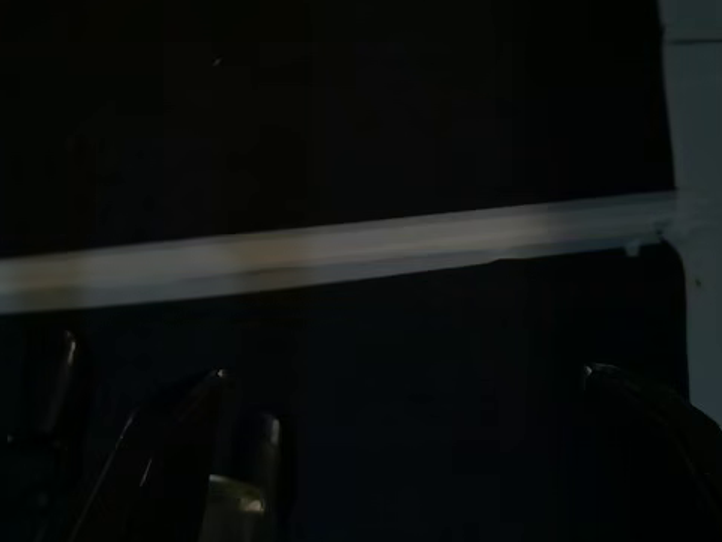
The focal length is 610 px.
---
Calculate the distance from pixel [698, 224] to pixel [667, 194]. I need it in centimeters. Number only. 5.1
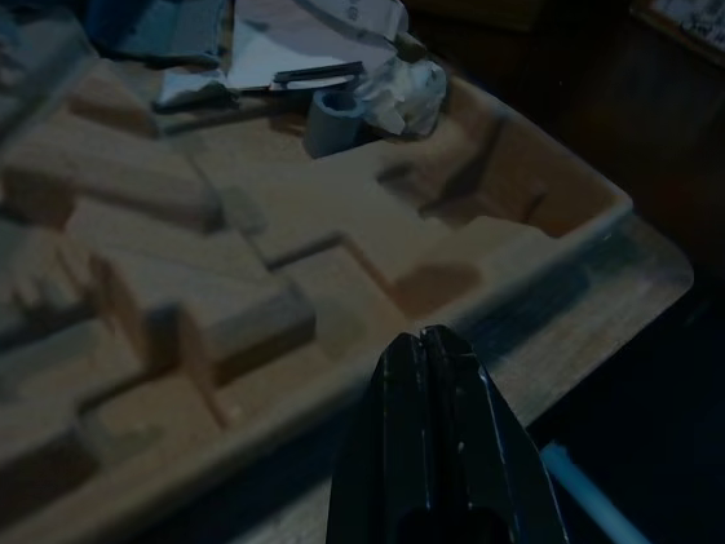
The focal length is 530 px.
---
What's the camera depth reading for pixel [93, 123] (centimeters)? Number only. 23.1
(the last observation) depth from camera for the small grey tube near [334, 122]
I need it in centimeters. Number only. 26.6
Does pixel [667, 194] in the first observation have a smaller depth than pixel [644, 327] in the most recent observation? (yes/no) no
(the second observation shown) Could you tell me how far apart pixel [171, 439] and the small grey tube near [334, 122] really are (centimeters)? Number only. 17.0
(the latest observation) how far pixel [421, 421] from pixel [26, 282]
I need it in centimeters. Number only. 16.1
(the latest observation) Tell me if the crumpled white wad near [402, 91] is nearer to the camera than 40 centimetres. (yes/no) yes
